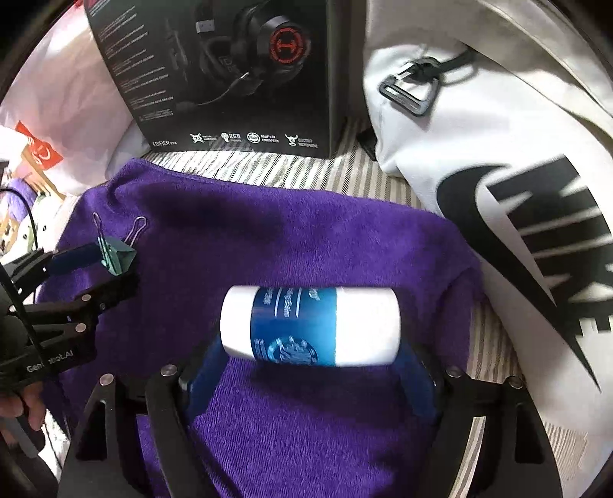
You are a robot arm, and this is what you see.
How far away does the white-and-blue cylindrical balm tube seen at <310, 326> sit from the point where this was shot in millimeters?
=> 90 mm
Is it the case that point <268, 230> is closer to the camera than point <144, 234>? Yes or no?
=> yes
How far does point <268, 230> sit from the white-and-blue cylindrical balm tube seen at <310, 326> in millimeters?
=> 66 mm
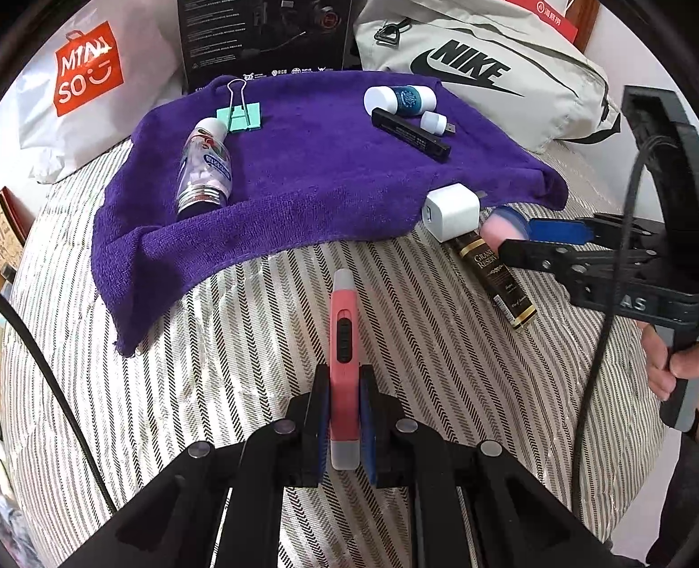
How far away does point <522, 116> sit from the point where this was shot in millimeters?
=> 255 mm
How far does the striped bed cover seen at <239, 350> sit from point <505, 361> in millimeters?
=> 147 mm
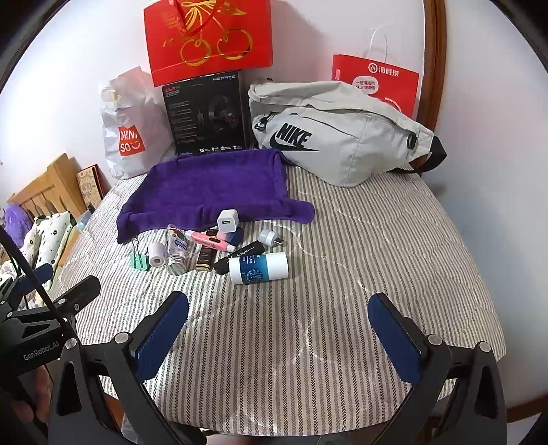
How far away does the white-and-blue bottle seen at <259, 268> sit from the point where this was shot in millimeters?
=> 263 mm
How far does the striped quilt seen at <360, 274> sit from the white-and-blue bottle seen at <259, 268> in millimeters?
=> 144 mm
